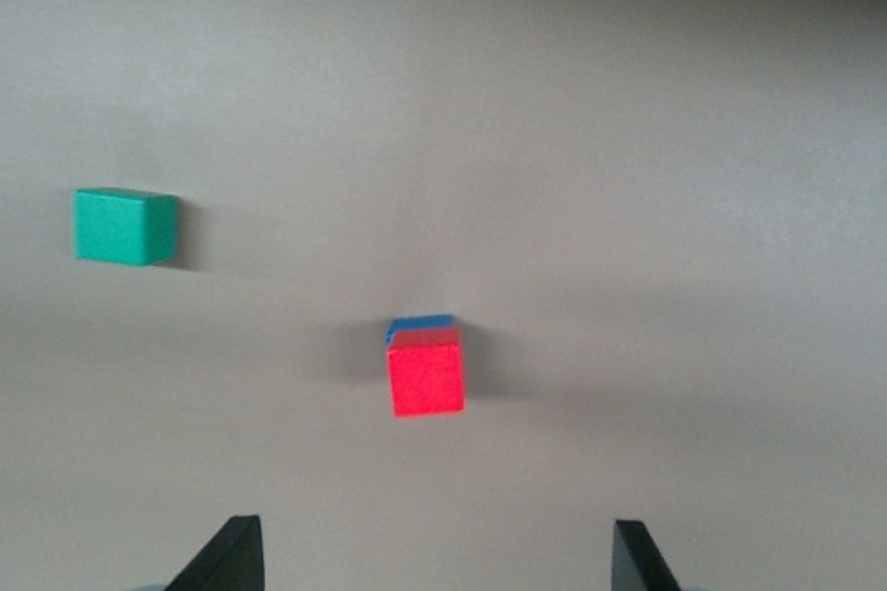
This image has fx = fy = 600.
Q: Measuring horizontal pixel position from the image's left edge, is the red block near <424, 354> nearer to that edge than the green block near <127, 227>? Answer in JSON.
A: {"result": "no"}
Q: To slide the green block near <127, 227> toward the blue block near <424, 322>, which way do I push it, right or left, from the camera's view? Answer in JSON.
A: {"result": "right"}
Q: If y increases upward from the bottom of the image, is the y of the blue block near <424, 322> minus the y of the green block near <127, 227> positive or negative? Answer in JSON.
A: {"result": "negative"}
